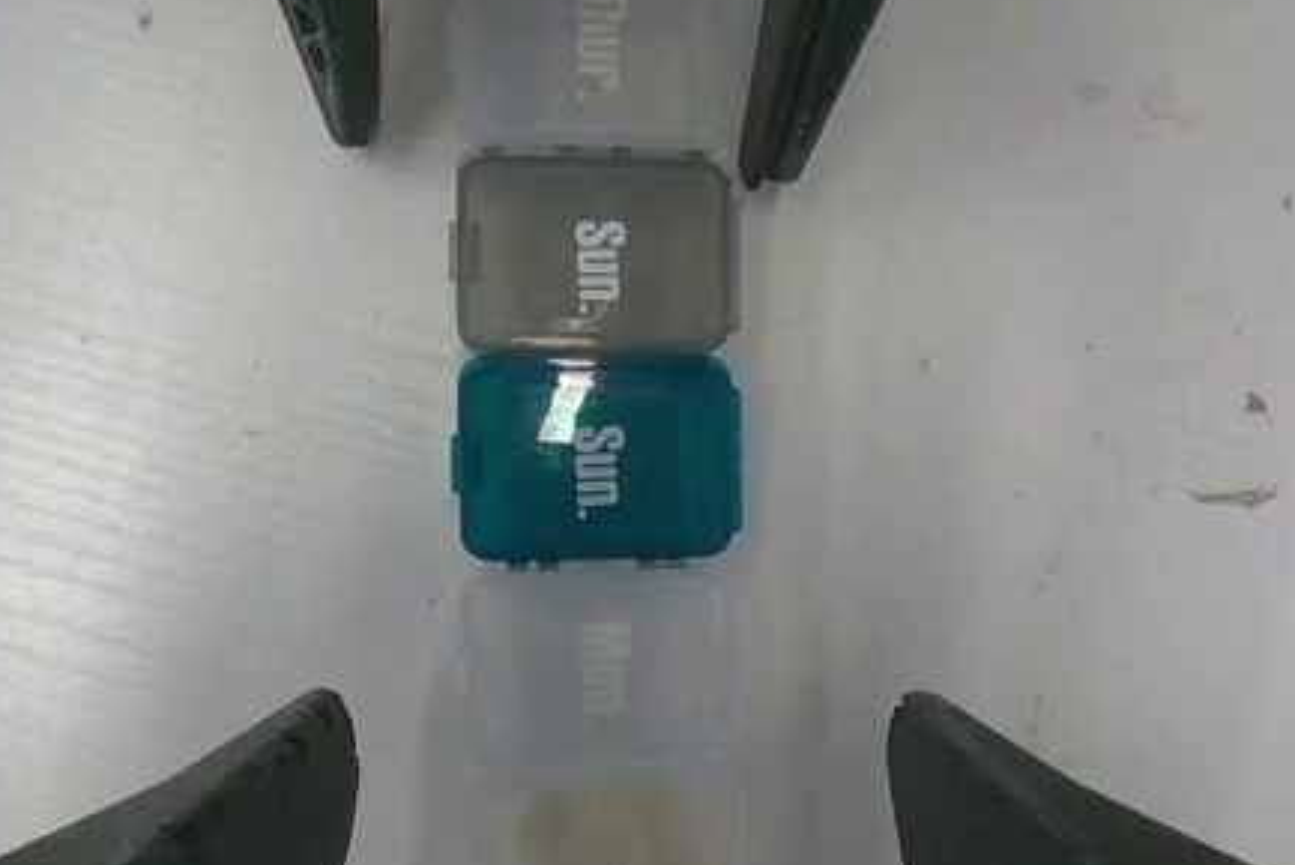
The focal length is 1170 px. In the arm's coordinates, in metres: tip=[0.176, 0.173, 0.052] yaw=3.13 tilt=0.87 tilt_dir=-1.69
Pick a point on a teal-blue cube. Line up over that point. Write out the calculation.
Teal-blue cube: pixel (581, 456)
Spot straight below the gripper: (598, 690)
Gap right in the picture ≈ -0.005 m
Gap up in the picture ≈ 0.035 m
Picture right, in the arm's axes = (cos(yaw), sin(yaw)) = (cos(3.13), sin(3.13)) = (-1.000, 0.012)
Picture up, in the arm's axes = (-sin(yaw), cos(yaw)) = (-0.012, -1.000)
Move = gap right × picture right + gap up × picture up = -0.005 × (-1.000, 0.012) + 0.035 × (-0.012, -1.000) = (0.005, -0.035) m
Goal = tip + move = (0.176, 0.173) + (0.005, -0.035) = (0.181, 0.138) m
Distance to move = √(0.005² + (-0.035)²) = 0.035 m
Lined up already (within 0.02 m)? 0.035 ≥ 0.02, so no
